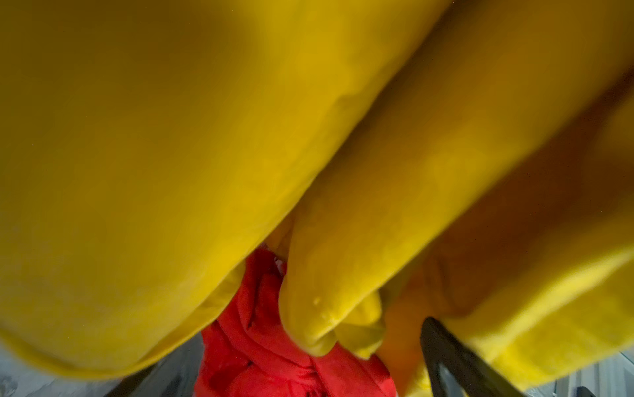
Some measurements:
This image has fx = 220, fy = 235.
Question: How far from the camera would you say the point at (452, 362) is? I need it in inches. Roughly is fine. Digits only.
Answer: 3

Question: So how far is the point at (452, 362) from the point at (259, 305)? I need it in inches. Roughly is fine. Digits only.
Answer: 6

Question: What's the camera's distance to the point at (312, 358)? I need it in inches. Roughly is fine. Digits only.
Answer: 7

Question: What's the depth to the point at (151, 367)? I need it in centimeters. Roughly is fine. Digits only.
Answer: 7

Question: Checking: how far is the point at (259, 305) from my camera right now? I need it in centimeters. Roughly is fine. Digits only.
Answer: 20

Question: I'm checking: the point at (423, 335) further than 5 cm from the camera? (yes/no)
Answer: Yes.

